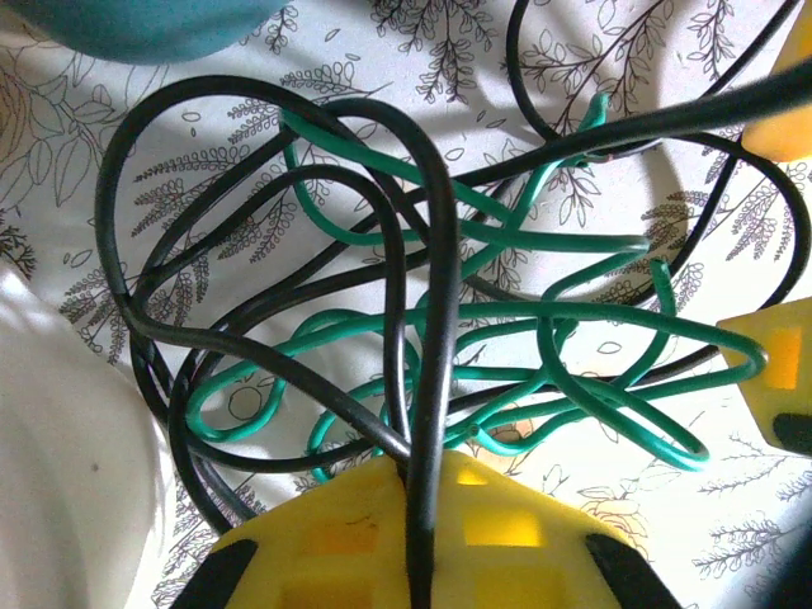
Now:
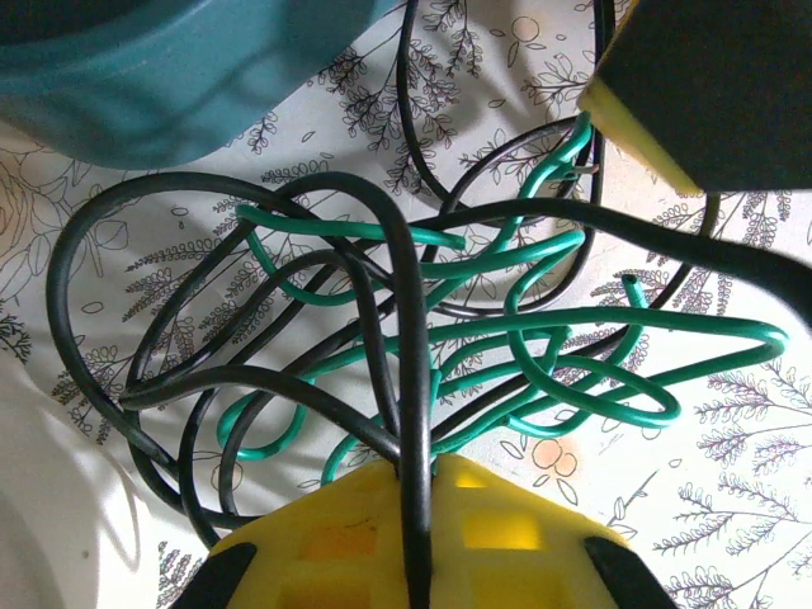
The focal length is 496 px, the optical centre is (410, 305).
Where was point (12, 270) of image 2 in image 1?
[11, 178]
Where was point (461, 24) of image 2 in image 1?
out of view
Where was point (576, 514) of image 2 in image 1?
on the gripper
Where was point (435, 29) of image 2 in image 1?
out of view
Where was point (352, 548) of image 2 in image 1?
on the gripper
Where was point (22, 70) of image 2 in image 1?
out of view
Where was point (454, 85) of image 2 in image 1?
out of view
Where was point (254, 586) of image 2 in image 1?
on the gripper
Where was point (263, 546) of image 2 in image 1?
on the gripper
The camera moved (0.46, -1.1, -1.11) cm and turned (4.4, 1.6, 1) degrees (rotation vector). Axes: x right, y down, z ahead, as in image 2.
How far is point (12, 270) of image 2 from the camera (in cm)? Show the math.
Match in image 1: (11, 178)
Lens distortion: small
With the camera's turn undone = (11, 178) rotated by (-4.4, -1.6, -1) degrees = (-7, 223)
Disparity in y = 223 - 270 = -47 px
Pixels from centre = 223 - 305 = -82 px
Depth = (focal length · move down - pixels from centre · move ahead) / disparity = (496 · (-1.1) - (-82) · (-1.11)) / (-47) = (-545.6 - 91.02) / (-47) = -636.62 / (-47) = 13.5 cm
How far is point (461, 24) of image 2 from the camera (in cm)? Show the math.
Match in image 1: out of view, so can't triangulate
Depth ≈ 15.4 cm
